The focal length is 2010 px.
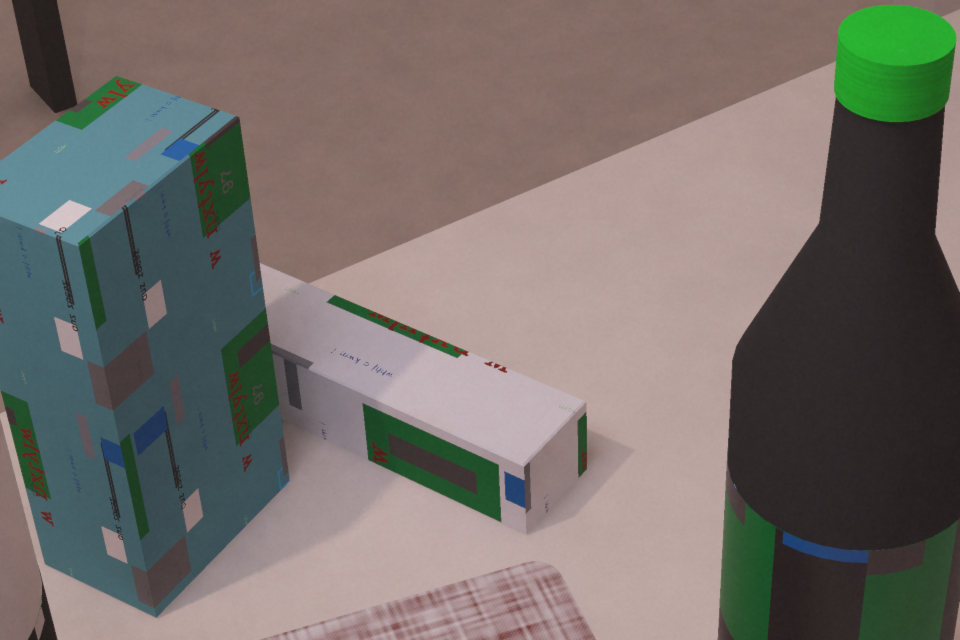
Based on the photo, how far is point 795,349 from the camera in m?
0.566

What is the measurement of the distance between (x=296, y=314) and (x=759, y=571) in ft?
1.004

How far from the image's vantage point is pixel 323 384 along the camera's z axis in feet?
2.727

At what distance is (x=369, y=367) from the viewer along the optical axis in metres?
0.830

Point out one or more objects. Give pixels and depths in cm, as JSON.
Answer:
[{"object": "box", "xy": [136, 341], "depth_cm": 70.9}]

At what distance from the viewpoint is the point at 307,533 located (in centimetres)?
81.2

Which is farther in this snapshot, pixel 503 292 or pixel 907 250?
pixel 503 292

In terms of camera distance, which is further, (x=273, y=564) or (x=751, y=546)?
(x=273, y=564)

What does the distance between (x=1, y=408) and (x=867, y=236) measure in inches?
72.48

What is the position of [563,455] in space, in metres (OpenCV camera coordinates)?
(0.034, 0.054, 0.809)

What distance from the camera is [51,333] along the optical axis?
70.4 cm

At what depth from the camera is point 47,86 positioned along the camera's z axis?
106.41 inches

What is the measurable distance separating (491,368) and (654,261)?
0.145 meters

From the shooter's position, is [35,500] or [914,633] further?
[35,500]

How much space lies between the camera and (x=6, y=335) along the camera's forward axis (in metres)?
0.721

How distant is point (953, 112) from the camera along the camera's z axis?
1.026 metres

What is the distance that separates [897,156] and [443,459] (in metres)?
0.325

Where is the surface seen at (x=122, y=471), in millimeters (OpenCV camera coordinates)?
(-130, 55, 730)
